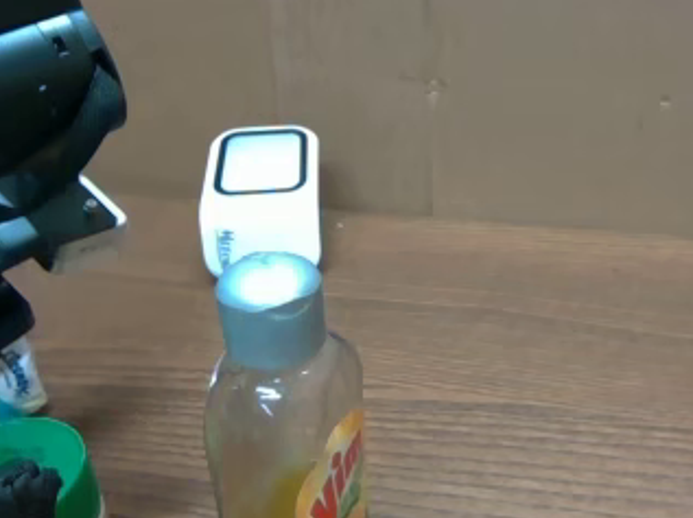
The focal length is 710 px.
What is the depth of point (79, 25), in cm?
25.5
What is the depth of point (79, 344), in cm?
47.5
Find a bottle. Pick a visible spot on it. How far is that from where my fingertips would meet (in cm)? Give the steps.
Where the fingertips would meet: pixel (425, 500), depth ≈ 9.5 cm
Bottle: pixel (285, 414), depth ≈ 21.1 cm
Forward = object depth - fingertip depth = 21.1 - 9.5 = 11.6 cm
Right of the fingertips ≈ -4.2 cm
Down from the fingertips ≈ 1.7 cm
Total distance = sqrt(forward^2 + right^2 + down^2) = sqrt(11.6^2 + (-4.2)^2 + 1.7^2) = 12.5 cm
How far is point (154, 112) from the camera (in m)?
0.702
